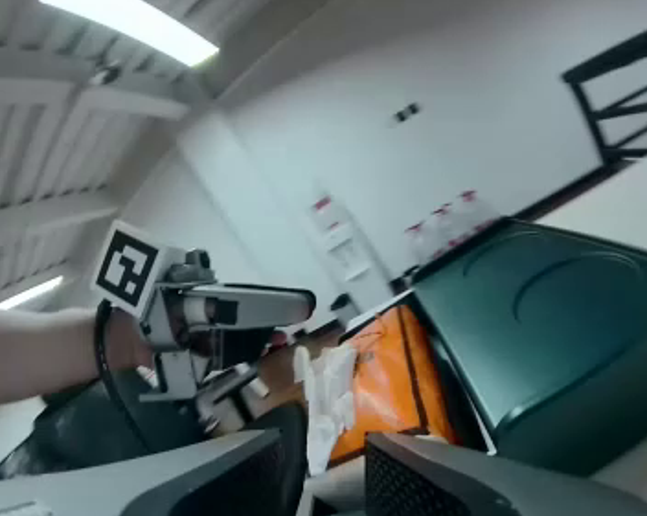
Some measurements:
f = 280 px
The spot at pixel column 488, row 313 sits 0.181 meters from the camera.
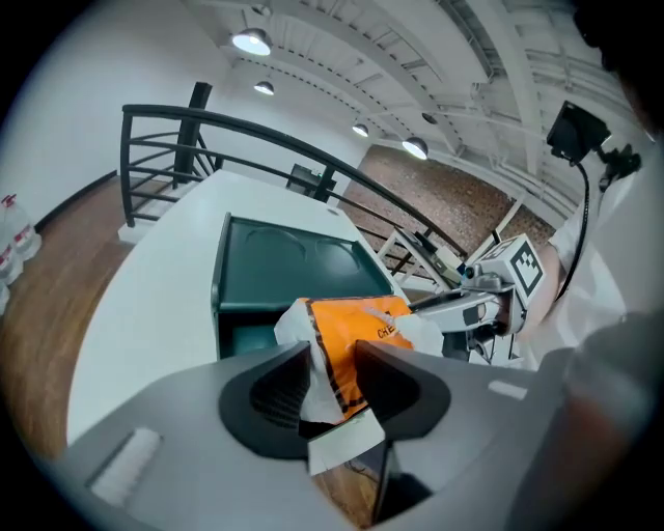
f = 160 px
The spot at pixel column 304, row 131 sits 3.761 meters from the camera.
